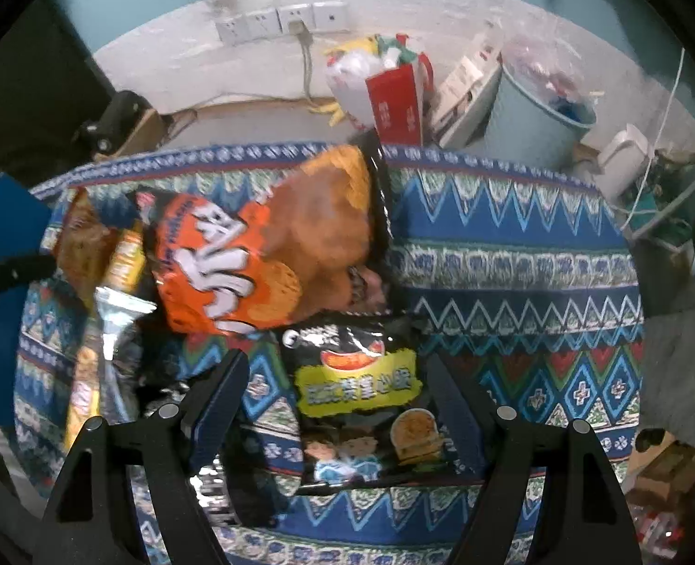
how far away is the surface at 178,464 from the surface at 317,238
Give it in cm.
10.5 cm
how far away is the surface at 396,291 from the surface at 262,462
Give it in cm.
13.8 cm
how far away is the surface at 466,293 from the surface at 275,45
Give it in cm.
75.0 cm
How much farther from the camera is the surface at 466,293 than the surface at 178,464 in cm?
12.2 cm
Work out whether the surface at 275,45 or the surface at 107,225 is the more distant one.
The surface at 275,45
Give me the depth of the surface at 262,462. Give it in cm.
15.1 cm
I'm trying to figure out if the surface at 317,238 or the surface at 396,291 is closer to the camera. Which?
The surface at 317,238
